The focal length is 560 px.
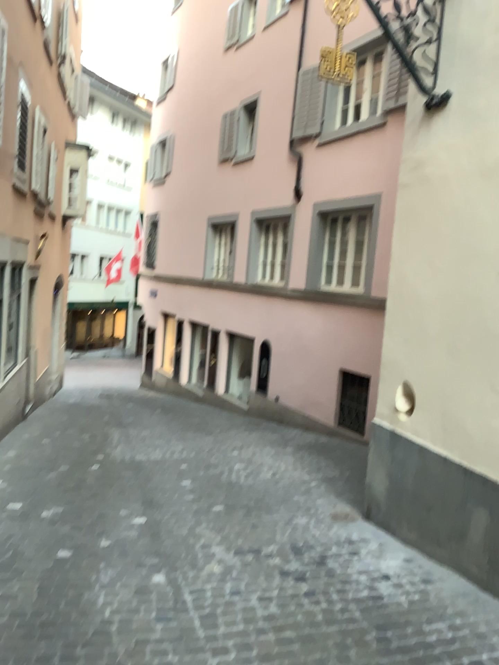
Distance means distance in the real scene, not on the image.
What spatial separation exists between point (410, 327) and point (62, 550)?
3.12 meters

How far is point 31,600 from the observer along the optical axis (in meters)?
3.20

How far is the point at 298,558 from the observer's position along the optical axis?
3.97 metres

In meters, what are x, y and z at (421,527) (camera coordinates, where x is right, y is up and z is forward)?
(1.28, -1.48, 4.16)

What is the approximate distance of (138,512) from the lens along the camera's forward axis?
480 centimetres

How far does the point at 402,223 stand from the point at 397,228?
62 mm

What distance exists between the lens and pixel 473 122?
3.82 meters

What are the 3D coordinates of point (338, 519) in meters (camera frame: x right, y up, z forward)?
(0.75, -1.62, 4.75)

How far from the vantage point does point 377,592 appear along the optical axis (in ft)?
11.5

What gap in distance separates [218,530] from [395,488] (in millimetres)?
1472

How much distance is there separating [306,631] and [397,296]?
8.85ft

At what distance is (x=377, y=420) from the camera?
15.9ft

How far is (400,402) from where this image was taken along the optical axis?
4.51m

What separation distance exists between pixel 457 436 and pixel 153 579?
7.47ft

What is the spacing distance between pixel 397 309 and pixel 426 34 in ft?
7.00

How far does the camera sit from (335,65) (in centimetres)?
413

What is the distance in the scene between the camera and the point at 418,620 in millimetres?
3154

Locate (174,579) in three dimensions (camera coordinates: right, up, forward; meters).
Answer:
(-0.50, -1.62, 3.61)
